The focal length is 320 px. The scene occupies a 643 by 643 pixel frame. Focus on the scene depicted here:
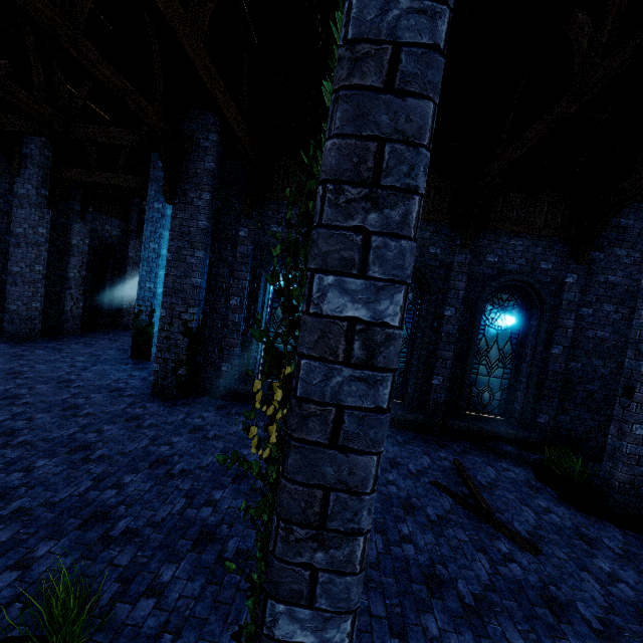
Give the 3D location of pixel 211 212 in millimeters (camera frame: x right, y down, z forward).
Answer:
(-3056, -3028, 8930)

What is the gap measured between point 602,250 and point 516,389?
4322mm

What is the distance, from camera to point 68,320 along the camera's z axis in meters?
14.7

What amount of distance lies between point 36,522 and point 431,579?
5106 millimetres

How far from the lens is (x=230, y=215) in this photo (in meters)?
9.11

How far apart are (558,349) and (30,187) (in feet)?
61.5

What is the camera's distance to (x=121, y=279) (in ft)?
59.5

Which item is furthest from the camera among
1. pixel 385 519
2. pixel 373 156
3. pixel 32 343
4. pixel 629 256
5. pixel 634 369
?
pixel 32 343

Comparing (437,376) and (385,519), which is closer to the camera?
(385,519)

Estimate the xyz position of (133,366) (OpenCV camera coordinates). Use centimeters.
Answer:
(-677, 161, 1156)

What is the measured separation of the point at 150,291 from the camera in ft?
40.0

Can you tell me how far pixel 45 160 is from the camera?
41.0 ft

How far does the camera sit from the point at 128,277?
18312 millimetres

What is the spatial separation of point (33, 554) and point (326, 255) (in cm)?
496

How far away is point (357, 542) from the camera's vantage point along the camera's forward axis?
1.51 meters

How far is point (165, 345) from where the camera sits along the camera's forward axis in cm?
894

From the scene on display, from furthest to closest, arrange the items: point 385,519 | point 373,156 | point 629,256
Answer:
point 629,256
point 385,519
point 373,156

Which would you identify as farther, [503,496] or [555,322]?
[555,322]

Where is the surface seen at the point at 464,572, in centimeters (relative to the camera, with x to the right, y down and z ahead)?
(193, 338, 434)

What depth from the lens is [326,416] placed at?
1.47 meters

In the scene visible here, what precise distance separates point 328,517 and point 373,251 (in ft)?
4.09

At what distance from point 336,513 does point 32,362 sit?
504 inches

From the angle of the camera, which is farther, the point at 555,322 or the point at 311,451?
the point at 555,322
